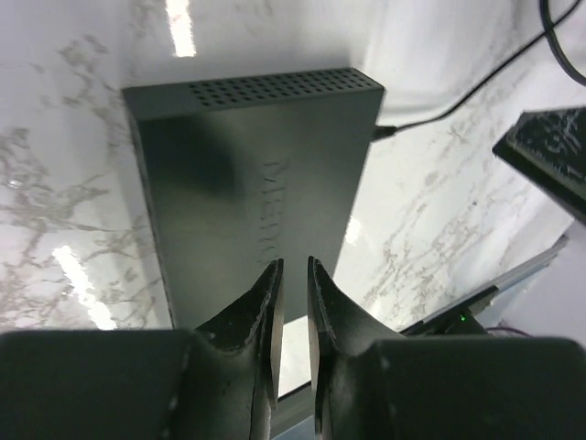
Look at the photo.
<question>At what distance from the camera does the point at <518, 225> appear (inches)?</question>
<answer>17.9 in</answer>
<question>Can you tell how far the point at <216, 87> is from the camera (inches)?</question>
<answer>5.1 in</answer>
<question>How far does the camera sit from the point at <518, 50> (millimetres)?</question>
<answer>214 mm</answer>
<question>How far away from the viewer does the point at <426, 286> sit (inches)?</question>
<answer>16.7 in</answer>
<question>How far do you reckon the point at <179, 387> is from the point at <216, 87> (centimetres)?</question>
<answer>11.7 cm</answer>
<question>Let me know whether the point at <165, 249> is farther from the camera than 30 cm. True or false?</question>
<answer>False</answer>
